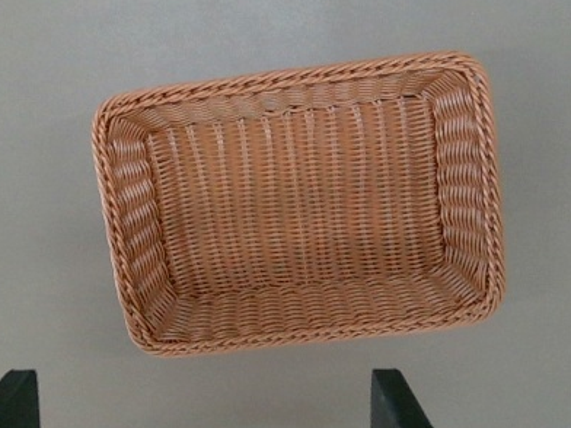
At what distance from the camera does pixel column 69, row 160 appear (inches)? Around 21.5 in.
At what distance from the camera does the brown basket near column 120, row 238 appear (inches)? Around 19.3 in.
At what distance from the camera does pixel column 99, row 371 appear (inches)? Around 23.5 in.
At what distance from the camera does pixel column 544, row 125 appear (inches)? Around 22.0 in.
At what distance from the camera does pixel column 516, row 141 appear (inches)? Around 22.1 in.
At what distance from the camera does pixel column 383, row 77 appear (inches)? Around 19.8 in.
